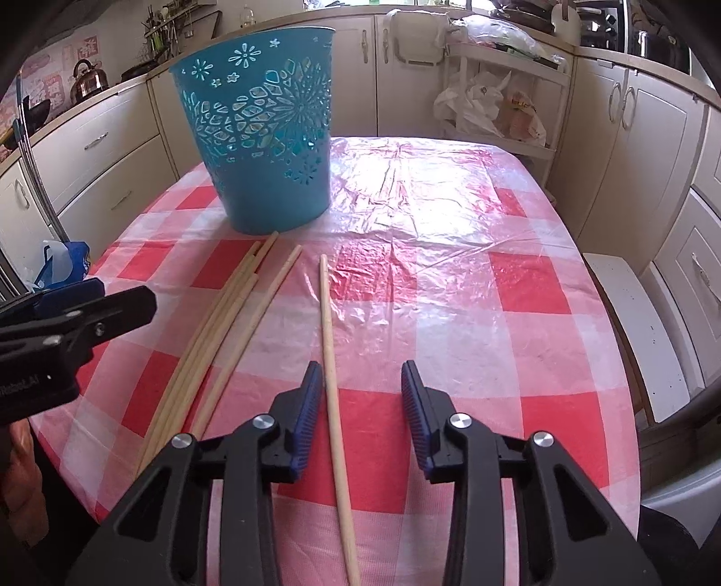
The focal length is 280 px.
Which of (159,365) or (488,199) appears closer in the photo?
(159,365)

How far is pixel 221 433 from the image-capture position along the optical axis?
4.44 inches

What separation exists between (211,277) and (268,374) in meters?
0.099

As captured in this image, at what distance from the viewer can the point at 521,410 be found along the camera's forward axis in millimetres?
113

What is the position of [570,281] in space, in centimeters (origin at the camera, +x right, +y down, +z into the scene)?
(15.6, -1.5, 16.6)

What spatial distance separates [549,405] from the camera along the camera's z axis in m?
0.112

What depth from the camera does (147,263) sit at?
0.203 m

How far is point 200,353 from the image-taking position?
0.143 meters

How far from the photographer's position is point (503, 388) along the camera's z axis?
122 millimetres

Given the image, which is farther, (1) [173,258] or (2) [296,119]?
(1) [173,258]

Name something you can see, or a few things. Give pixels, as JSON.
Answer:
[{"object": "white bench", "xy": [631, 334]}]

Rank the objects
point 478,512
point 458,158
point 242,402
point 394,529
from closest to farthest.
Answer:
1. point 478,512
2. point 394,529
3. point 242,402
4. point 458,158

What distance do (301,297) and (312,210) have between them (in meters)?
0.088

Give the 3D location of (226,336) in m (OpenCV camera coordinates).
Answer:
(-0.082, 0.021, 0.152)

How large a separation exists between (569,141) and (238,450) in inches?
46.80

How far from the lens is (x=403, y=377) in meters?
0.120

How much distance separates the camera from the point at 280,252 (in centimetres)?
20.1

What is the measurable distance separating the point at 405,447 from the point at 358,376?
4.2cm
